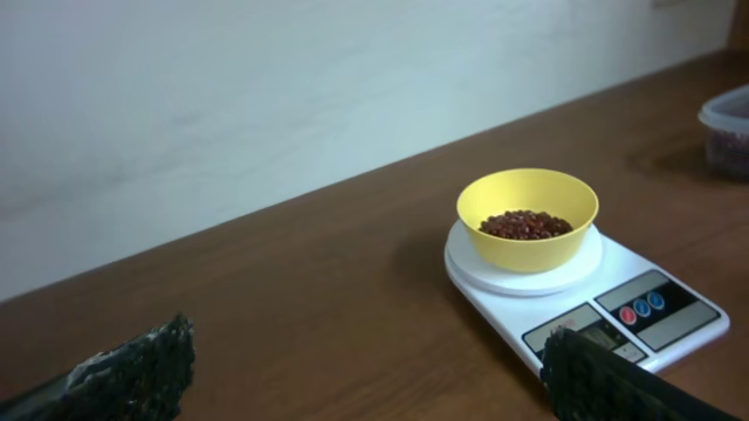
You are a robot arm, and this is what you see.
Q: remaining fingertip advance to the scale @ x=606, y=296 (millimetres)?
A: roughly 181 mm
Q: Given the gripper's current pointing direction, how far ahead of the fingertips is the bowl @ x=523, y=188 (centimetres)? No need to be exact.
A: roughly 29 cm
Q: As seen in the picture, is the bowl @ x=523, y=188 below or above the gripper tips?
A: above
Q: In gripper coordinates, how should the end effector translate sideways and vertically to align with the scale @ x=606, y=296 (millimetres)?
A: 194 mm to the right / 130 mm down
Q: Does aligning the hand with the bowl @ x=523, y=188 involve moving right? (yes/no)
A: yes
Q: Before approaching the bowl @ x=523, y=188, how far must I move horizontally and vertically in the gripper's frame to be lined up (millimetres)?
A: 155 mm to the right / 80 mm down
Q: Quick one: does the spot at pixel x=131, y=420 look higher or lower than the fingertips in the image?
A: lower
